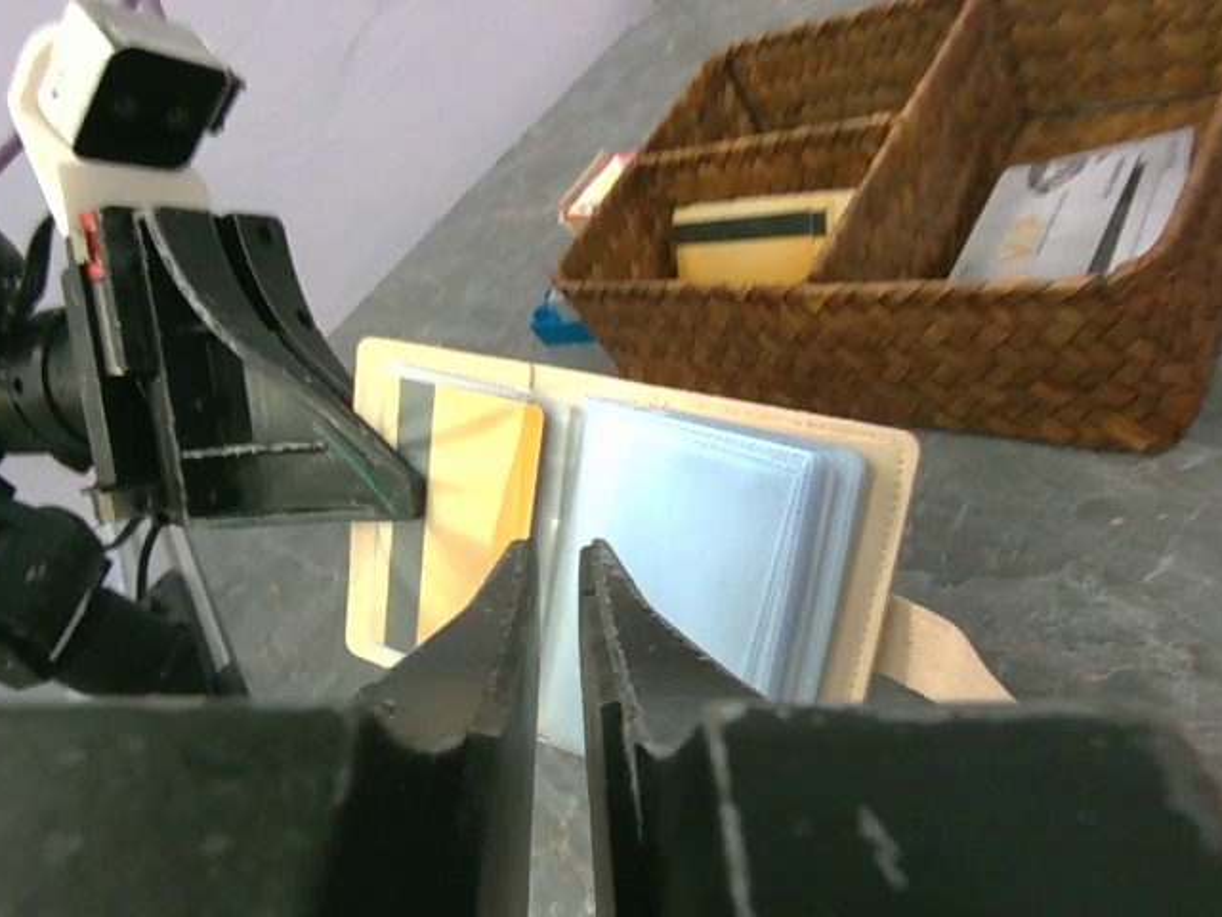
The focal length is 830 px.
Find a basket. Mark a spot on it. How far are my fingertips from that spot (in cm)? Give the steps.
Where the fingertips would meet: at (560, 554), depth ≈ 15.0 cm
Basket: at (1053, 362), depth ≈ 26.1 cm
Ahead = object depth - fingertip depth = 26.1 - 15.0 = 11.1 cm
Right of the fingertips ≈ 15.5 cm
Down from the fingertips ≈ -4.8 cm
Distance = √(ahead² + right² + down²) = √(11.1² + 15.5² + (-4.8)²) = 19.7 cm
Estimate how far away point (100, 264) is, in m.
0.244
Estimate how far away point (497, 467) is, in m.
0.226
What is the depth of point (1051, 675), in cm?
24.8
